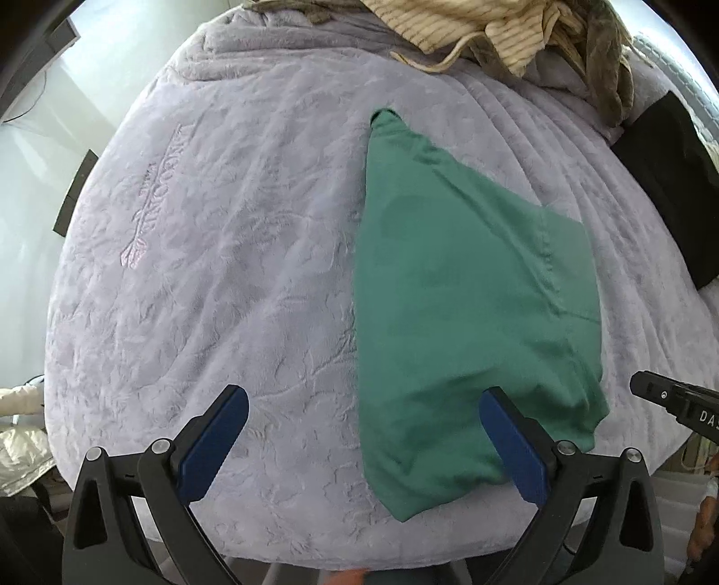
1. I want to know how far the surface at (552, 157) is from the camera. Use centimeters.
28.0 centimeters.
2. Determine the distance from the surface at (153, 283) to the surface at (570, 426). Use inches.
16.6 inches.
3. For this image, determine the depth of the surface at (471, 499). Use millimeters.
170 millimeters.
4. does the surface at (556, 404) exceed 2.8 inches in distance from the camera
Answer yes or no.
Yes.
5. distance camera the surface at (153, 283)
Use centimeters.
22.9 centimeters.
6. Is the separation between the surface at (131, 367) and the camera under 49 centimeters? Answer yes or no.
Yes.
